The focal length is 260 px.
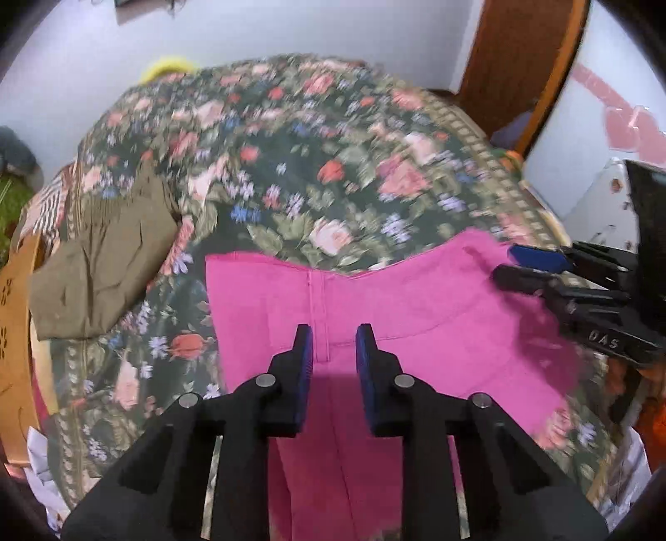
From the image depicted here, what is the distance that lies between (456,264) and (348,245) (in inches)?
3.66

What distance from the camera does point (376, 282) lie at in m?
0.18

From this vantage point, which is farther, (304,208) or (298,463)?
(304,208)

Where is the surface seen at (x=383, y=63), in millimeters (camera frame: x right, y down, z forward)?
(336, -1406, 1310)

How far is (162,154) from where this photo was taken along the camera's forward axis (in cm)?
33.4

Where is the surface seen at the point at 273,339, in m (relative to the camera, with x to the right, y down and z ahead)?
(-0.036, 0.042, 0.146)

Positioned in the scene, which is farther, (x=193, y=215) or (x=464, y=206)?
(x=464, y=206)

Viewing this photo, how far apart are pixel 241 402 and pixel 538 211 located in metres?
0.41

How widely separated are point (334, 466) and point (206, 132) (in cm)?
47.0

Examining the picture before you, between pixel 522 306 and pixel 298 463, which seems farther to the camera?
pixel 522 306

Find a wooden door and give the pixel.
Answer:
(516, 63)

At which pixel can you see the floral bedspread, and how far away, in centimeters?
[333, 167], 24.8 centimeters

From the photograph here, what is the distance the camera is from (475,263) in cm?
18.4

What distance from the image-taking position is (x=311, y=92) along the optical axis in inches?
14.47

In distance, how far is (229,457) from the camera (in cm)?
4.5

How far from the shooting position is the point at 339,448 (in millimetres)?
114

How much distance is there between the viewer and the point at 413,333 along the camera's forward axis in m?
0.16

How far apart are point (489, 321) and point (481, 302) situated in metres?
0.02

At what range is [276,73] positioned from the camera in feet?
1.31
